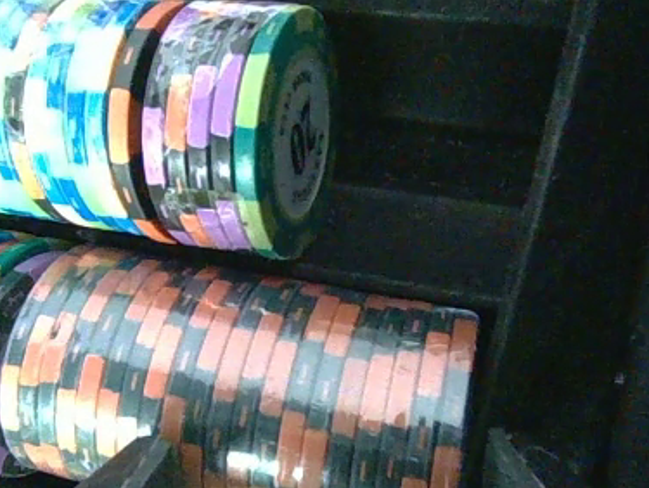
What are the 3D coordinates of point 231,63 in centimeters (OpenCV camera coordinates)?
(-1.3, -2.5, 9.1)

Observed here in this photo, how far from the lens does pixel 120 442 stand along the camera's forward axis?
0.097 m

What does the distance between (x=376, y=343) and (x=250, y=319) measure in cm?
1.9

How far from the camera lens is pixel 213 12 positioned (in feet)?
0.317

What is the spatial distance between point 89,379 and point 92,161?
0.032 metres

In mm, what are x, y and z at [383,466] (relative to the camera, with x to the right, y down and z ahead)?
(8, 29, 87)

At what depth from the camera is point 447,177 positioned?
0.384ft

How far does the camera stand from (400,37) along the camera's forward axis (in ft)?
0.353

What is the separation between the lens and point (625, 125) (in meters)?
0.091

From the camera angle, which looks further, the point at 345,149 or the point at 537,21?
the point at 345,149

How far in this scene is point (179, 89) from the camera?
0.302ft

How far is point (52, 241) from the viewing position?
4.62 inches

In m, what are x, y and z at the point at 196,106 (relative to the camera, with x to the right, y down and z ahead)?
(-0.017, -0.019, 0.091)

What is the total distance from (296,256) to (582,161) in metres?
0.045

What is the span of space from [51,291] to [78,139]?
0.026 metres

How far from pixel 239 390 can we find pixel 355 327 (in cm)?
1.8

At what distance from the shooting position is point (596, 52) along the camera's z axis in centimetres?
8.8

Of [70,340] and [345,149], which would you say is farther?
[345,149]

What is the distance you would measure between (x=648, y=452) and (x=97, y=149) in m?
0.084

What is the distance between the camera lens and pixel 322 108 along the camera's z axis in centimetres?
10.8
